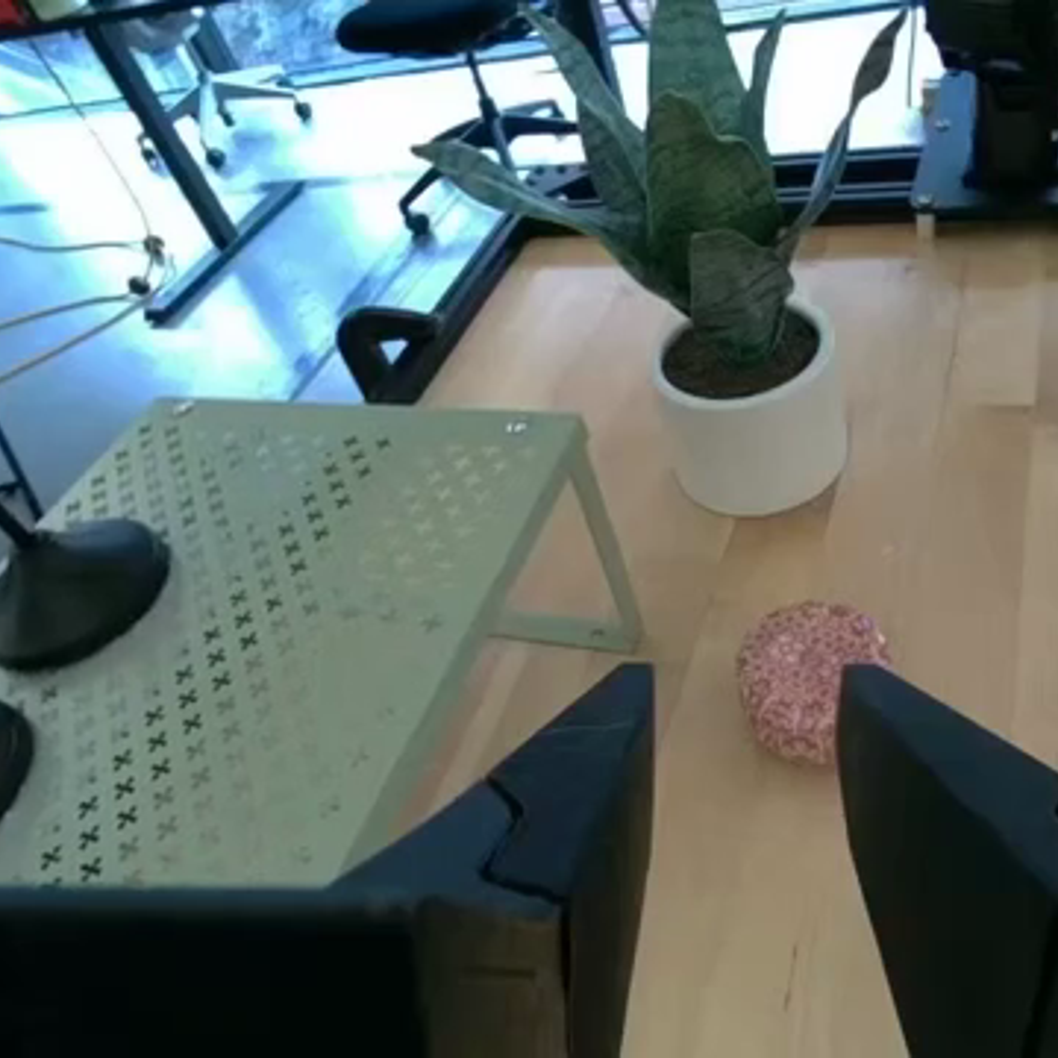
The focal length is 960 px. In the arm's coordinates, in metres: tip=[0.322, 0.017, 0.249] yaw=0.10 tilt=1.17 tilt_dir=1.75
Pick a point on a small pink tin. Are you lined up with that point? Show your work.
Small pink tin: at (809, 674)
Where the gripper would land if lowered vertically: below the picture
Error right in the picture ≈ 0.011 m
Error up in the picture ≈ 0.171 m
Picture right, in the arm's axes = (cos(yaw), sin(yaw)) = (cos(0.10), sin(0.10)) = (0.995, 0.100)
Picture up, in the arm's axes = (-sin(yaw), cos(yaw)) = (-0.100, 0.995)
Move = error right * picture right + error up * picture up = 0.011 * (0.995, 0.100) + 0.171 * (-0.100, 0.995) = (-0.006, 0.171) m
New position = tip + move = (0.322, 0.017) + (-0.006, 0.171) = (0.316, 0.188) m
Distance to move = sqrt((-0.006)^2 + 0.171^2) = 0.171 m
Lined up (within 0.02 m)? 0.171 >= 0.02, so no
